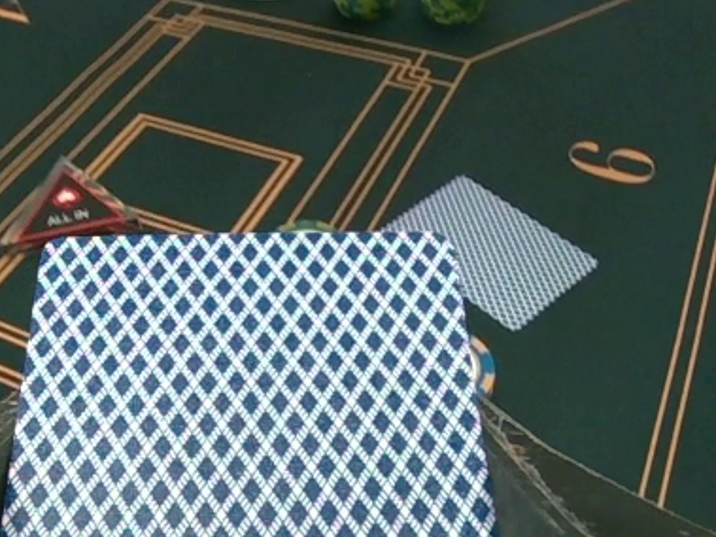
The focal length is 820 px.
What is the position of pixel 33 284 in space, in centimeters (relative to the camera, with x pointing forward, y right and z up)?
(38.9, -16.0, -0.8)

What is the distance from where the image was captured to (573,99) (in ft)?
1.610

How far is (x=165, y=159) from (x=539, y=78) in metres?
0.228

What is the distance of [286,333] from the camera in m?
0.116

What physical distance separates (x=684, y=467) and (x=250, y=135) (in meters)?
0.281

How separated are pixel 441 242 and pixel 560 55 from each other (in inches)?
16.87

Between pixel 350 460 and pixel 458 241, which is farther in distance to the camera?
pixel 458 241

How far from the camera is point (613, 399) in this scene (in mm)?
348

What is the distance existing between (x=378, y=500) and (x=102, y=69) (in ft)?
1.542

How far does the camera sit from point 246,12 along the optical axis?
560 mm

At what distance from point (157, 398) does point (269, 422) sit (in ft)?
0.051

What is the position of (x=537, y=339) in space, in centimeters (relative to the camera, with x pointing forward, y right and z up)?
(37.0, 7.9, -3.2)

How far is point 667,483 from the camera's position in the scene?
322mm

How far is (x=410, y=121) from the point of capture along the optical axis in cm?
47.7

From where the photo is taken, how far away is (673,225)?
1.375ft

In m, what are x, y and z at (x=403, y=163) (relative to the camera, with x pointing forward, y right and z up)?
(0.451, 0.023, 0.056)

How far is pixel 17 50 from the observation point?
531 mm

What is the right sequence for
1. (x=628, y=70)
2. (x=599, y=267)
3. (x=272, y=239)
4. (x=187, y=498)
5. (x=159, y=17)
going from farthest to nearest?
(x=159, y=17), (x=628, y=70), (x=599, y=267), (x=272, y=239), (x=187, y=498)

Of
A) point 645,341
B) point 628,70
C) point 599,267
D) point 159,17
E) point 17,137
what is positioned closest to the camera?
point 645,341

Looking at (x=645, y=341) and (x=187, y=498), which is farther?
(x=645, y=341)

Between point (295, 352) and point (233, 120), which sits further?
point (233, 120)

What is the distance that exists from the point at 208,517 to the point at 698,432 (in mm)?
287

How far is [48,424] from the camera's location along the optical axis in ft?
0.348
